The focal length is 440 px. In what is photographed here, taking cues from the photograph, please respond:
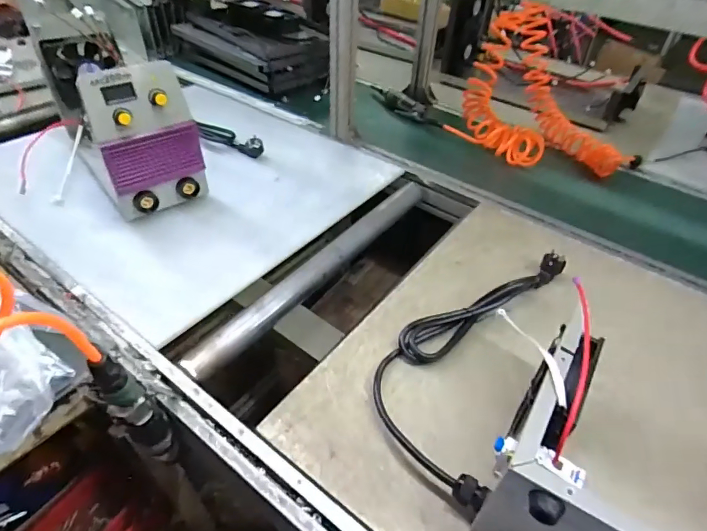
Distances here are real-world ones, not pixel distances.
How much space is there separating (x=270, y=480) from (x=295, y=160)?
0.66 m

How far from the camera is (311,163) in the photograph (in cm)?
94.9

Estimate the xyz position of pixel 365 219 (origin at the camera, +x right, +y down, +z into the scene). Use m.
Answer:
(0.023, -0.089, 0.841)

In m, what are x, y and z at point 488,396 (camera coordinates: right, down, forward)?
(0.171, 0.166, 0.556)

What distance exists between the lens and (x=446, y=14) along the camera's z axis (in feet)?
4.13

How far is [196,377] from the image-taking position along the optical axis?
59.3cm

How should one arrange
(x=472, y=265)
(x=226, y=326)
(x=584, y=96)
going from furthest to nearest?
(x=584, y=96), (x=472, y=265), (x=226, y=326)

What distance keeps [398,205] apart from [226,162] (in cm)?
37.8

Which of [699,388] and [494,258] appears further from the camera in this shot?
[494,258]

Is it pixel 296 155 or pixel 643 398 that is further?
pixel 296 155

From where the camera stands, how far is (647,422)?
1.761 feet

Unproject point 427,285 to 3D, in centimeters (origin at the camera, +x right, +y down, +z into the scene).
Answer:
(11.8, 3.2, 69.7)

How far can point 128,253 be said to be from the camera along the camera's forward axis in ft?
2.38

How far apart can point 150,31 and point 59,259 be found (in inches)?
37.85

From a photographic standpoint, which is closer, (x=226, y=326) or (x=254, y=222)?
(x=226, y=326)

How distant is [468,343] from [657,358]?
0.29 meters

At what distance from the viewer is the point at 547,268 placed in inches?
27.90

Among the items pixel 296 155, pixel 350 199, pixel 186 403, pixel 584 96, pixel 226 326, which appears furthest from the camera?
pixel 584 96

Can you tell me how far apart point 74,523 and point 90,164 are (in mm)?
650

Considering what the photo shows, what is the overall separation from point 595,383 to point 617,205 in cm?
48.4

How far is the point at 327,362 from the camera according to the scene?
58.5 centimetres

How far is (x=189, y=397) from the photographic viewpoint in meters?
0.55

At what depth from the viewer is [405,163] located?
0.97m
